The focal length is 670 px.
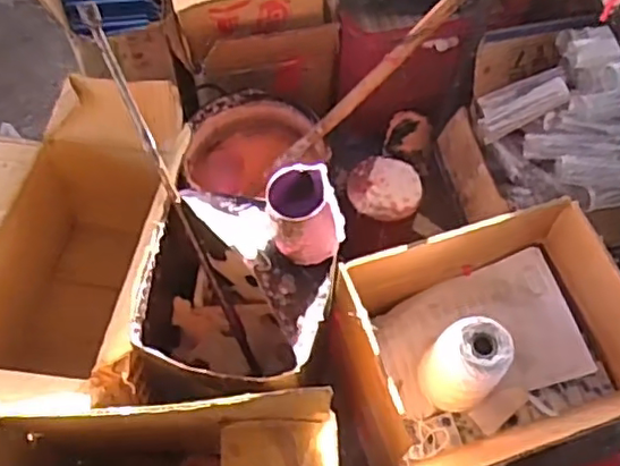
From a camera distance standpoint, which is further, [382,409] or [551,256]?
[551,256]

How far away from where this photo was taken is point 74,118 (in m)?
1.032

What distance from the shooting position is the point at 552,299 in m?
0.997

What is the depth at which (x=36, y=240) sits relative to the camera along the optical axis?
1.095m

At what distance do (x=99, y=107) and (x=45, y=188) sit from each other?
175 mm

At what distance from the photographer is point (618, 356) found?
932mm

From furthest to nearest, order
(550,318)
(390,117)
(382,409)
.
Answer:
(390,117) > (550,318) > (382,409)

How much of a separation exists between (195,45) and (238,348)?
1.748 feet

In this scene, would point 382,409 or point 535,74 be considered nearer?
point 382,409

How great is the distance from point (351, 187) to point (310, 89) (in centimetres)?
27.5

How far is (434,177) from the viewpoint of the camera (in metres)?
1.263

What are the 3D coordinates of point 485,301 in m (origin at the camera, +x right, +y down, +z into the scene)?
(0.264, 0.102, 1.011)

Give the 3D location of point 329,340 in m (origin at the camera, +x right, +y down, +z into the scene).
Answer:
(0.030, 0.169, 1.057)

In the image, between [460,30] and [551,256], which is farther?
[460,30]

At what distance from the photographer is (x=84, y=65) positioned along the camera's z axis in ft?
3.830

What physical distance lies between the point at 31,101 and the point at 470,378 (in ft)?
3.572

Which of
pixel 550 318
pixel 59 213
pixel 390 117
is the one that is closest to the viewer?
pixel 550 318

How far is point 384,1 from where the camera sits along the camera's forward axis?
1198mm

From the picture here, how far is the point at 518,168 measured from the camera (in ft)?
3.586

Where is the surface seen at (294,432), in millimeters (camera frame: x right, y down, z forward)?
(-17, 214, 726)

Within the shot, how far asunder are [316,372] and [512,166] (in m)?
0.462

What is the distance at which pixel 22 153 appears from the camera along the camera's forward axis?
1.044 metres

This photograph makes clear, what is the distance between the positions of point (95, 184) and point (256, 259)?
43.4 cm
